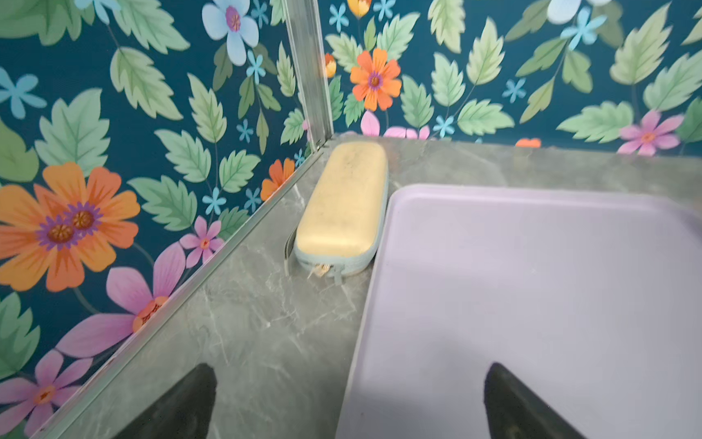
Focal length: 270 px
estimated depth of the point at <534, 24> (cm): 34
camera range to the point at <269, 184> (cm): 45
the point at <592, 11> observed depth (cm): 32
